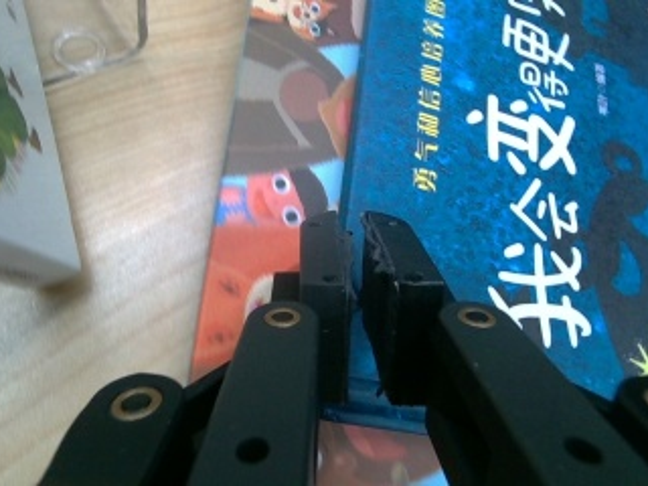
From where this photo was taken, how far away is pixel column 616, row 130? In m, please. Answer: Pixel column 616, row 130 sits about 0.155 m away.
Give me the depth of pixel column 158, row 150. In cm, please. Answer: 13.5 cm, roughly.
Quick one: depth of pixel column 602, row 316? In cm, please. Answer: 11.9 cm, roughly.
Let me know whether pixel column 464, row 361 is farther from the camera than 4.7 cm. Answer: yep
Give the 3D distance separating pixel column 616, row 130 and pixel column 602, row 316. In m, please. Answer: roughly 0.074 m
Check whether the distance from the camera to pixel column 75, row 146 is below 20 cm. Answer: yep
